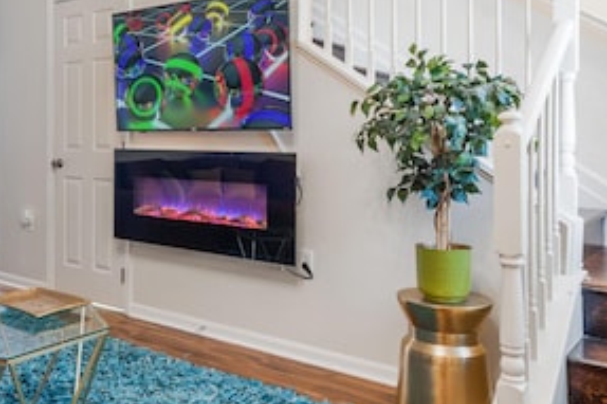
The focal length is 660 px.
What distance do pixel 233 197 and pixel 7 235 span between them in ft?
7.18

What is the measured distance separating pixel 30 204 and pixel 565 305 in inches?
137

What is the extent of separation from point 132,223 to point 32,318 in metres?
1.59

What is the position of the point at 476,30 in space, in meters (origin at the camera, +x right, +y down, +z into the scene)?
(0.94, -0.97, 3.85)

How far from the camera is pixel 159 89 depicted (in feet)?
12.1

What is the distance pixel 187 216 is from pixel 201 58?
880 mm

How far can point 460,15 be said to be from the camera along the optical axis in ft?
12.7

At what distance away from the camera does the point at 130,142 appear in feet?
12.9

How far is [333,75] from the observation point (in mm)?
3188

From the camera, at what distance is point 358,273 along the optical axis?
3.19 m

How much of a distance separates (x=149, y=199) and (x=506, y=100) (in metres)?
2.06

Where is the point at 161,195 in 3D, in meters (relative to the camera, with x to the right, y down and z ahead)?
(-0.83, -0.04, 3.73)

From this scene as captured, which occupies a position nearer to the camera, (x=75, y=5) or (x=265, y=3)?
(x=265, y=3)

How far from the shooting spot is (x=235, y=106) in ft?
11.2

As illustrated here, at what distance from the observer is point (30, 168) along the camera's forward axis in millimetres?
4477

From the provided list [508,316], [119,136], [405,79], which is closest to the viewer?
[508,316]

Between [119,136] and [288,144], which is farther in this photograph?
[119,136]

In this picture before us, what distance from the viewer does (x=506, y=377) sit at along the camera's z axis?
2211mm

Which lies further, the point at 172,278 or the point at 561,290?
the point at 172,278

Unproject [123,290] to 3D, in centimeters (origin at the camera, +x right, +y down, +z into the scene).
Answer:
(-114, 56, 404)

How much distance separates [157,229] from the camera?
12.3 feet

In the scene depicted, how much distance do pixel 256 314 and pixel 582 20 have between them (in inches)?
86.0

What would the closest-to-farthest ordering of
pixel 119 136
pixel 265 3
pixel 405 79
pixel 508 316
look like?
pixel 508 316
pixel 405 79
pixel 265 3
pixel 119 136
